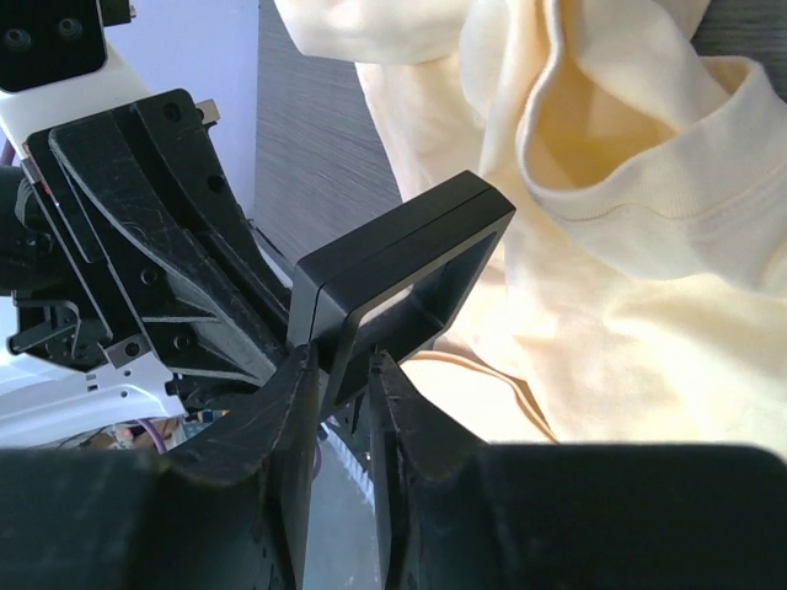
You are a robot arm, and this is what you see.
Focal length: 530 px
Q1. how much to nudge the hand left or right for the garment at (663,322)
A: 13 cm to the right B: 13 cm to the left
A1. A

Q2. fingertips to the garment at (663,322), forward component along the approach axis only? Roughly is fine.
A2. 5 cm

